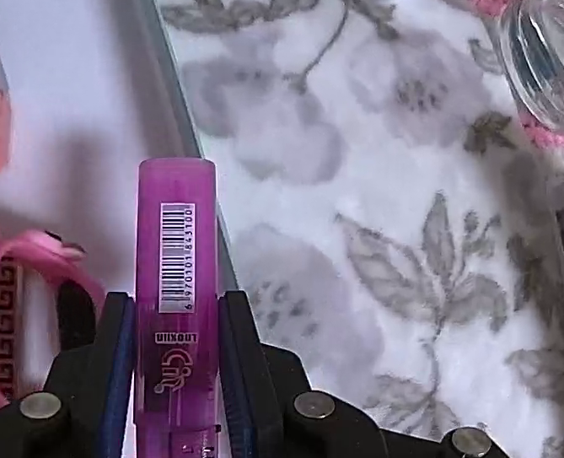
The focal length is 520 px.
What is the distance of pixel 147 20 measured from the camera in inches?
6.65

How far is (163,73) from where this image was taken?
0.17 m

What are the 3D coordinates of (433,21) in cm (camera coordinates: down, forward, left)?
(-9.8, 23.5, -7.9)

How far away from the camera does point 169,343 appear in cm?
11.6

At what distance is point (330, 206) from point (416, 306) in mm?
52

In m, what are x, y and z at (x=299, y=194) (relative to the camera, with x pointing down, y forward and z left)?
(-0.013, 0.192, -0.007)

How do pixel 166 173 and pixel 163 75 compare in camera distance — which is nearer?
pixel 166 173

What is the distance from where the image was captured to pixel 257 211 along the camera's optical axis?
0.18 metres

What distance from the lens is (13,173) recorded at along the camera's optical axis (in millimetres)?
158

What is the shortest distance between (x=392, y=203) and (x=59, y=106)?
131 millimetres

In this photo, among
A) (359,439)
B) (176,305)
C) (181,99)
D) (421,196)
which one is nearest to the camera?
(359,439)

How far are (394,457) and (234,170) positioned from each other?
12.7 cm

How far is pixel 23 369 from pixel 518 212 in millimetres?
212

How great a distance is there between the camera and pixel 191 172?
126 mm

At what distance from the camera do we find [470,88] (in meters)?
0.23

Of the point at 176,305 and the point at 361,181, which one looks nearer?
the point at 176,305

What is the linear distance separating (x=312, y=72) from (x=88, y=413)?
0.539 ft

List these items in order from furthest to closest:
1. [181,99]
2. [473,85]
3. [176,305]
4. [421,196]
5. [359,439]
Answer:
1. [473,85]
2. [421,196]
3. [181,99]
4. [176,305]
5. [359,439]

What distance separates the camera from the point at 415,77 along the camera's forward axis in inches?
8.75

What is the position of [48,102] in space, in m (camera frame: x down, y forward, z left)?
(-0.044, 0.167, 0.082)

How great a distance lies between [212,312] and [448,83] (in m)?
0.17

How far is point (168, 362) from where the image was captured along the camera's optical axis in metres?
0.12

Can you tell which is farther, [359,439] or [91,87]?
[91,87]
